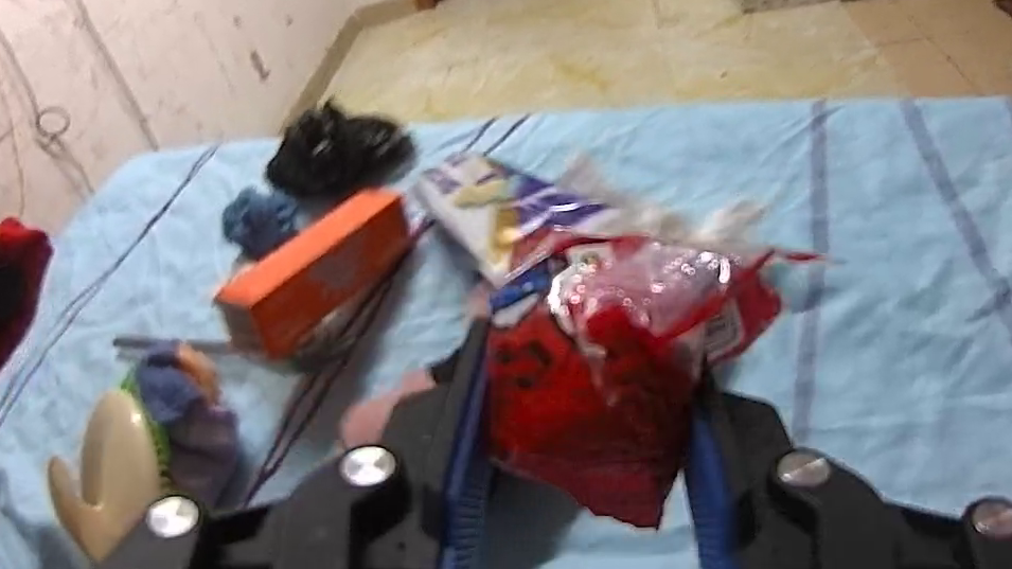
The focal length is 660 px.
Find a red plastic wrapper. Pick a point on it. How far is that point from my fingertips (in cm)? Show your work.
Where the fingertips would meet: pixel (588, 372), depth ≈ 12.9 cm
Red plastic wrapper: pixel (603, 339), depth ≈ 9.6 cm
Forward = object depth − fingertip depth = 9.6 − 12.9 = -3.3 cm
Right of the fingertips ≈ 0.2 cm
Down from the fingertips ≈ -1.5 cm
Straight-line distance = √(forward² + right² + down²) = √((-3.3)² + 0.2² + (-1.5)²) = 3.6 cm
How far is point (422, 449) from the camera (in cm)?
8.5
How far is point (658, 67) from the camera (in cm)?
182.1
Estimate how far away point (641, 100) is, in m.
1.71
